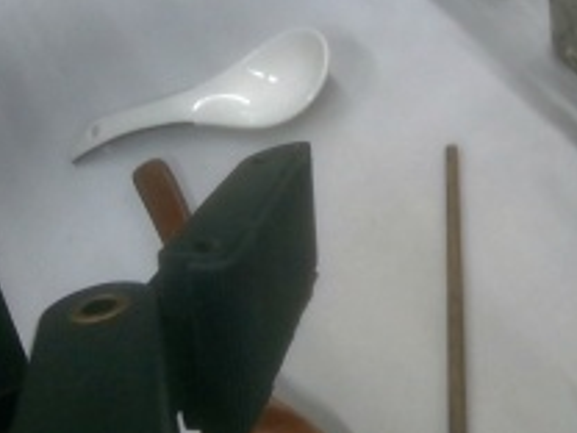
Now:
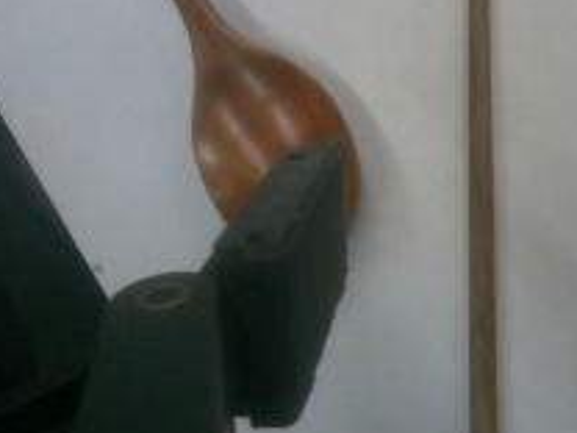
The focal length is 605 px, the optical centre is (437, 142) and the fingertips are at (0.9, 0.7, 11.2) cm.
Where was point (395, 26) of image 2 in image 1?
[388, 375]
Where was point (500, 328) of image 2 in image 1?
out of view
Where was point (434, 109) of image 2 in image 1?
out of view
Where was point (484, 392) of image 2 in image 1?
out of view
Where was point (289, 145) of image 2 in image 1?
out of view
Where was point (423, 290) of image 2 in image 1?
out of view
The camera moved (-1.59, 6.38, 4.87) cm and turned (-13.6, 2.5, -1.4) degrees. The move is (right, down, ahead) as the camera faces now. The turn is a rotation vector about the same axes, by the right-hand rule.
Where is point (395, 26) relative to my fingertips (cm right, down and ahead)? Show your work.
In image 1: (388, 375)
Lens distortion: small
Corrected for the turn = (388, 375) rotated by (13.6, -2.5, 1.4) degrees = (361, 220)
Disparity in y = 220 − 26 = 194 px
Pixels from centre = 220 − 142 = 78 px
Depth = (focal length × move down − pixels from centre × move ahead) ÷ disparity = (605 × 6.38 − 78 × 4.87) ÷ 194 = (3859.9 − 379.86) ÷ 194 = 3480.04 ÷ 194 = 17.9 cm
Right of the camera = (x − centre x) × depth ÷ focal length = (395 − 437) × 17.9 ÷ 605 = -1.2 cm
Down from the camera = (y − centre y) × depth ÷ focal length = (26 − 142) × 17.9 ÷ 605 = -3.4 cm
From the fingertips = (right, down, depth) − fingertips = (-1.2, -3.4, 17.9) − (0.9, 0.7, 11.2) = (-2.1, -4.1, 6.7) cm
Between the fingers? no
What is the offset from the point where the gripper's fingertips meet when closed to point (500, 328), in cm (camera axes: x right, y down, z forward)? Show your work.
In image 1: out of view, so can't triangulate
Estimated depth ≈ 15.8 cm
Right of the camera = (x − centre x) × depth ÷ focal length = (500 − 437) × 15.8 ÷ 605 = 1.6 cm
Down from the camera = (y − centre y) × depth ÷ focal length = (328 − 142) × 15.8 ÷ 605 = 4.9 cm
From the fingertips = (right, down, depth) − fingertips = (1.6, 4.9, 15.8) − (0.9, 0.7, 11.2) = (0.7, 4.2, 4.6) cm
Between the fingers? no
